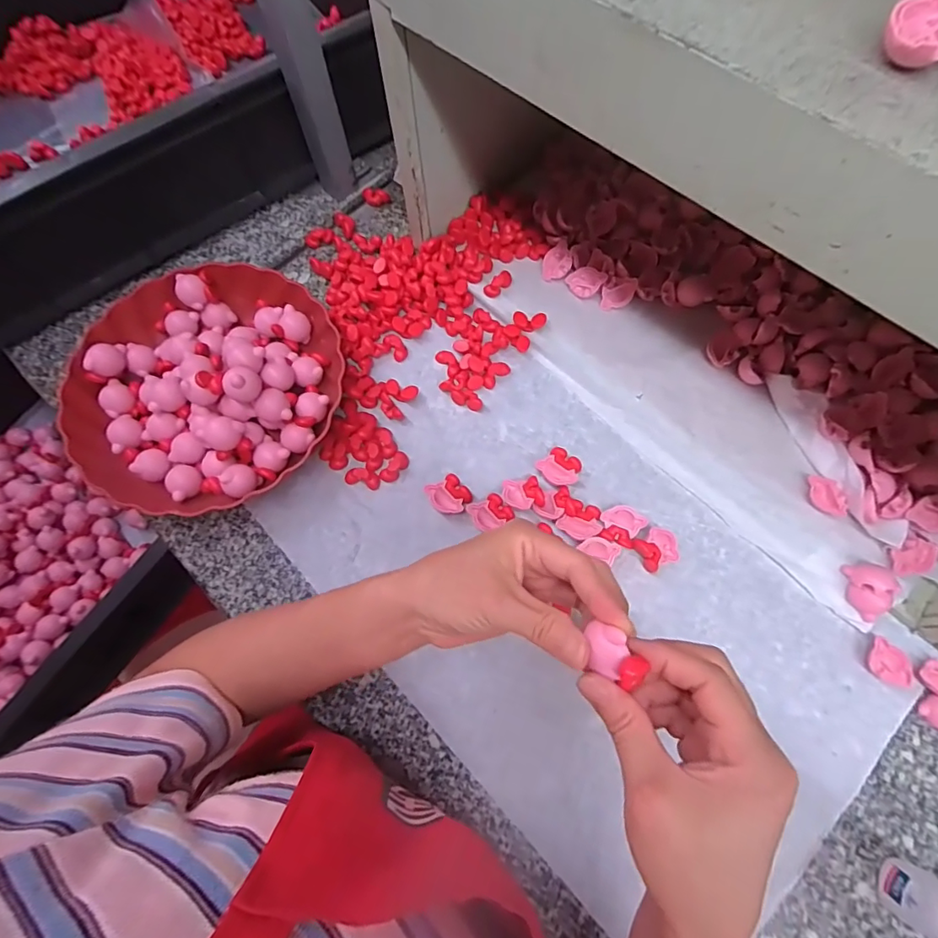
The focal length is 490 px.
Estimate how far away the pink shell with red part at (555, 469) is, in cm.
44.6
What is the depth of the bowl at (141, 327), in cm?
44.2
